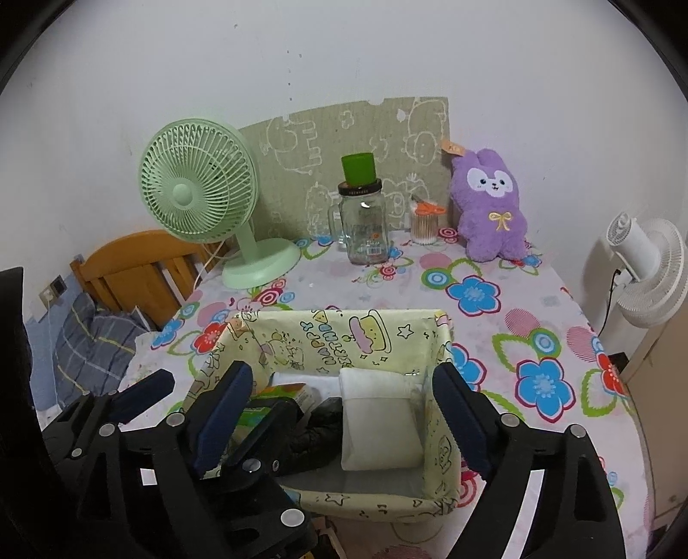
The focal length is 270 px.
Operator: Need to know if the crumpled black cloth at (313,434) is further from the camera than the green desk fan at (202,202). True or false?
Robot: false
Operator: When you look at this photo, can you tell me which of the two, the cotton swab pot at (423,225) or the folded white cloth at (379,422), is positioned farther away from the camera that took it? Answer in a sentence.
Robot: Between the cotton swab pot at (423,225) and the folded white cloth at (379,422), the more distant from the lens is the cotton swab pot.
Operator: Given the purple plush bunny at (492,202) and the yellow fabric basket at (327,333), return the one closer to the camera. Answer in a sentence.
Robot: Comparing the purple plush bunny at (492,202) and the yellow fabric basket at (327,333), the smaller distance from the camera belongs to the yellow fabric basket.
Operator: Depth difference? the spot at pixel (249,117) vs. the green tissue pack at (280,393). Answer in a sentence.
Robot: The depth gap between the green tissue pack at (280,393) and the farther spot at pixel (249,117) is 21.1 cm.
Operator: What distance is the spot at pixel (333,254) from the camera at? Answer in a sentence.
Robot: The spot at pixel (333,254) is at a depth of 51.4 cm.
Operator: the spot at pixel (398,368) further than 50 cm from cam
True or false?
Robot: false
